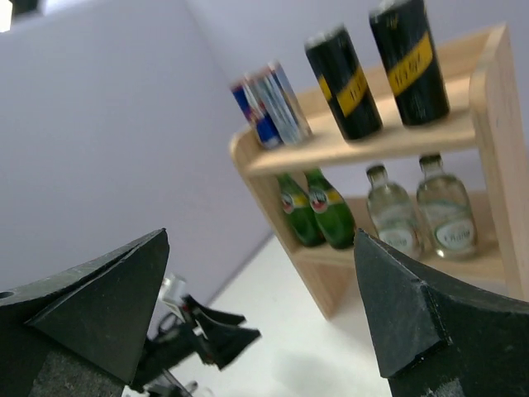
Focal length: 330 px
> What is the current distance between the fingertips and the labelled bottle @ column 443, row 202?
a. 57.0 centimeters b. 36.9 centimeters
b.
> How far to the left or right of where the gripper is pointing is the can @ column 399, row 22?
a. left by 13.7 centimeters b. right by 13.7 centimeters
b.
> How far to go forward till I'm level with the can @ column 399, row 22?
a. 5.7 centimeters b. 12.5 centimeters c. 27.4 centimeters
c.
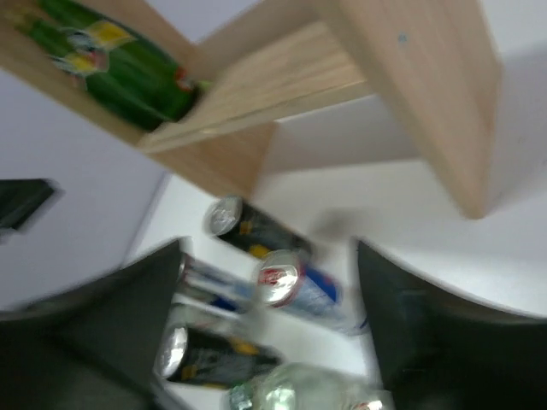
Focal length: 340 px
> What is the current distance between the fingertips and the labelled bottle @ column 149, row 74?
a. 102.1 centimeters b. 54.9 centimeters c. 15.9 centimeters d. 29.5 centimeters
d.
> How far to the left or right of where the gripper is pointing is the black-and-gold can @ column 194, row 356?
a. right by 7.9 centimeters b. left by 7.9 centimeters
b.
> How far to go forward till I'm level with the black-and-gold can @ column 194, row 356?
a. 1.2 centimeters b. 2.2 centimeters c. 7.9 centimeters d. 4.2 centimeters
a.
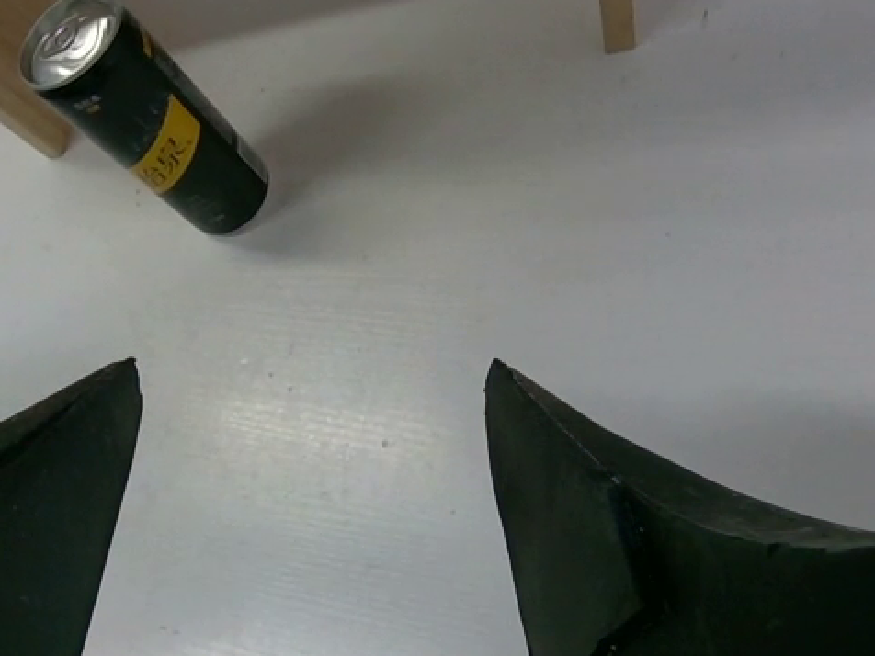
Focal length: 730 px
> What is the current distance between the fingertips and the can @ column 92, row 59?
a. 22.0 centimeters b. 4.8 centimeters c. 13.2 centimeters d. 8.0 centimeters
a.
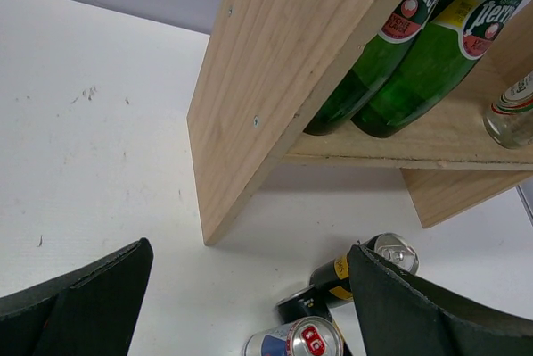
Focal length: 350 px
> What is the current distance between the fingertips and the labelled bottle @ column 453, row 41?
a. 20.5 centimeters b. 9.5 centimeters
a.
